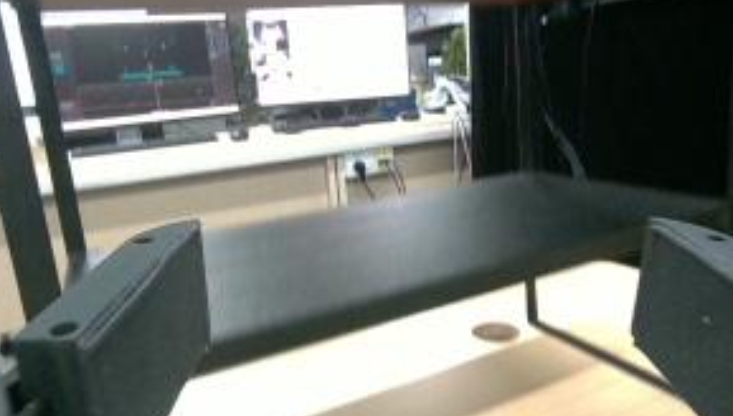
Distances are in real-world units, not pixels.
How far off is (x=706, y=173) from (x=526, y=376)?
0.830 metres

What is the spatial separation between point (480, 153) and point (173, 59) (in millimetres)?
972

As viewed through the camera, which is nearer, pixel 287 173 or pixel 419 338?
pixel 419 338

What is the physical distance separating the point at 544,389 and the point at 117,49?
159.9 cm

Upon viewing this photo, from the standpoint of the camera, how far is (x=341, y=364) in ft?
1.659

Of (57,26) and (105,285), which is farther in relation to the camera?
(57,26)

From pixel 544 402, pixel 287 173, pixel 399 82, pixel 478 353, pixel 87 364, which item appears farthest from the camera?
pixel 399 82

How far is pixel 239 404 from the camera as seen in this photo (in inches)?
17.68

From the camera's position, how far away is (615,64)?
1204 mm

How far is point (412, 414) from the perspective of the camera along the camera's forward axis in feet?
1.367

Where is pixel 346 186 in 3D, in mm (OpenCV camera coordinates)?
(-59, -63, 1626)

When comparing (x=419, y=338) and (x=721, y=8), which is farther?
(x=721, y=8)

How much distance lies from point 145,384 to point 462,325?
0.519 m

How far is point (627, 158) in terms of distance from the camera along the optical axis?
1218mm

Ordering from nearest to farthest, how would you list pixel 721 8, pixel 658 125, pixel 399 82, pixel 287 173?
1. pixel 721 8
2. pixel 658 125
3. pixel 287 173
4. pixel 399 82

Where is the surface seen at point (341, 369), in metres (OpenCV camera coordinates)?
(-0.023, 0.146, 0.498)

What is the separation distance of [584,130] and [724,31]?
37.0 centimetres

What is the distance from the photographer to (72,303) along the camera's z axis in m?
0.071

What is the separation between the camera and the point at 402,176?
173.5 centimetres

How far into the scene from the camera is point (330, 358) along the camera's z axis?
20.41 inches

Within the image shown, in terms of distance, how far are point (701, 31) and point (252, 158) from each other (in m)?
1.054

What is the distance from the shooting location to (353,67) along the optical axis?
6.418ft

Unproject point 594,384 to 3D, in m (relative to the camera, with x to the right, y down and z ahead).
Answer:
(0.185, 0.143, 0.441)
